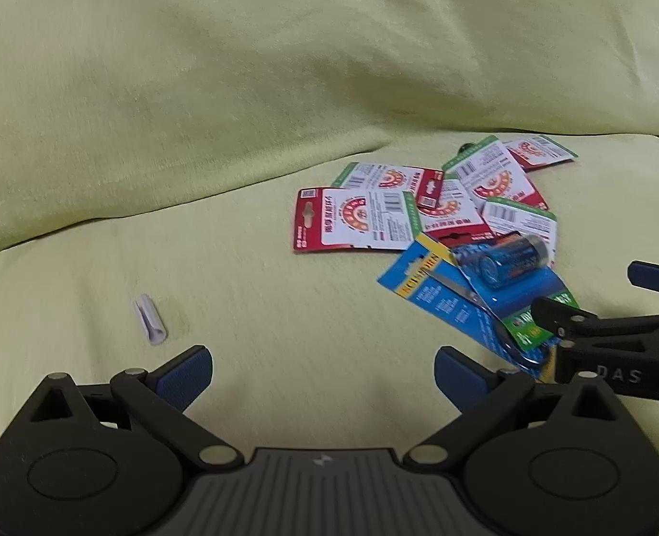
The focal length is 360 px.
Prompt: Report the point-to-point distance between the surface at [268, 203] and the surface at [608, 241]. Report lengths in m.
Response: 0.385 m

Prompt: Is the surface at [452, 164] nearer to the camera than the surface at [333, 413], or the other way round?
Response: The surface at [333, 413]

Prompt: What depth would a depth sensor at the camera report for the surface at [608, 241] in m?
Response: 0.302 m

Prompt: How far off is the surface at [268, 203] from whoever took this picture in m?
Response: 0.396 m

Prompt: Which object, the surface at [478, 382] or the surface at [219, 66], has more distance to the camera?
Response: The surface at [219, 66]

Prompt: I want to know how far the surface at [394, 363] is from the camera. Report lengths in m.
Response: 0.241 m

